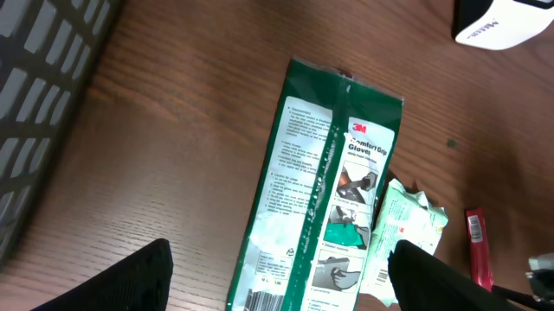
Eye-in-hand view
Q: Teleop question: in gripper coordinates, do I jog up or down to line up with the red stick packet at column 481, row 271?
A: down
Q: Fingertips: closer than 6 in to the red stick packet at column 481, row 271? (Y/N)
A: N
